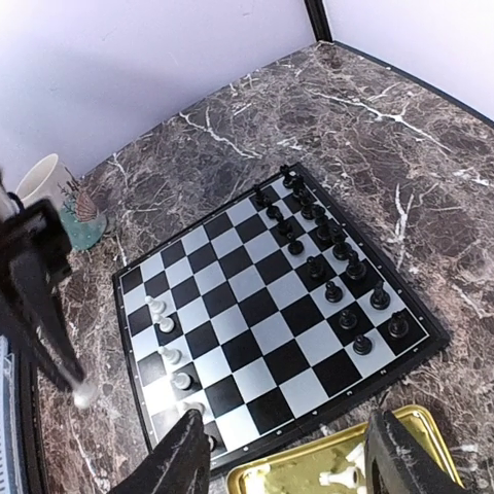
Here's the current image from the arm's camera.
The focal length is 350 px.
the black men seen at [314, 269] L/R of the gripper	right
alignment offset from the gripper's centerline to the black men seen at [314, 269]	right 3cm; down 7cm
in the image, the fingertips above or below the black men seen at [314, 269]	below
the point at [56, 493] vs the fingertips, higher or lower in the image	lower
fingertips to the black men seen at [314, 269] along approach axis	23cm
